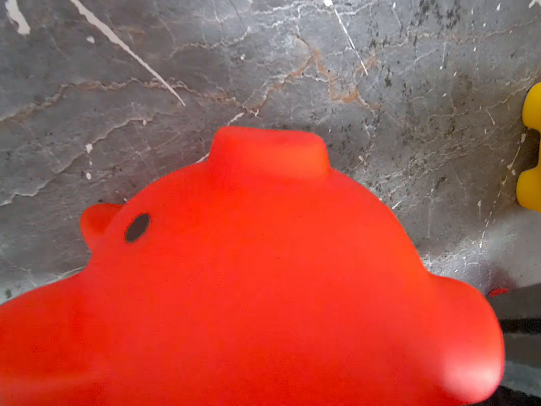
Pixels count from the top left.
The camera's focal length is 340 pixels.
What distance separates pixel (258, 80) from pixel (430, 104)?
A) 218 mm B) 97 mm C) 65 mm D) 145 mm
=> B
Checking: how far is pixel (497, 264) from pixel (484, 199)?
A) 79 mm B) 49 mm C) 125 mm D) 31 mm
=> B
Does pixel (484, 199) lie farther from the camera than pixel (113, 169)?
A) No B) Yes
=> B
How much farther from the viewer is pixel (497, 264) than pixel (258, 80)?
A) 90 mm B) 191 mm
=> A
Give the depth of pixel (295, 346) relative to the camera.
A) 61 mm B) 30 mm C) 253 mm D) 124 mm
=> A
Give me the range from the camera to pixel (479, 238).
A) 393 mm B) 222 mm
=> B
